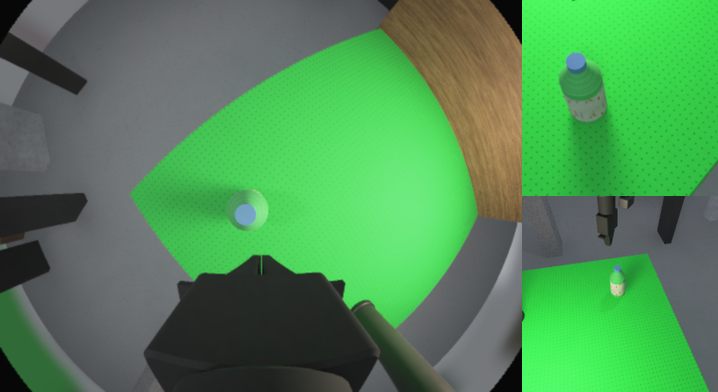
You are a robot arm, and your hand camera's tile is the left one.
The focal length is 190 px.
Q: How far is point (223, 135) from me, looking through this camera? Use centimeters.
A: approximately 41.3 cm
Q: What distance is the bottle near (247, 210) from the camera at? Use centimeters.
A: approximately 25.9 cm
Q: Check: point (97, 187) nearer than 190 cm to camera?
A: yes
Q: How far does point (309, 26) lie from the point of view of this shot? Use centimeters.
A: approximately 100.2 cm
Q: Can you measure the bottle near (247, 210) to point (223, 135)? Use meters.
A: approximately 0.232 m
